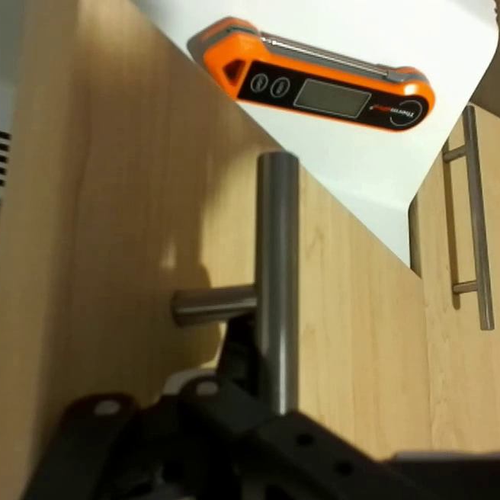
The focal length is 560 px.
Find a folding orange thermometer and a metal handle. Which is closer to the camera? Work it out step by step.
Folding orange thermometer: at (277, 73), depth ≈ 31.2 cm
Metal handle: at (479, 284), depth ≈ 47.9 cm
Compare the depths: 31.2 < 47.9
Answer: folding orange thermometer
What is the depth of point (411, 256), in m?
0.487
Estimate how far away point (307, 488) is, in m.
0.081
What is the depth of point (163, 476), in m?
0.113
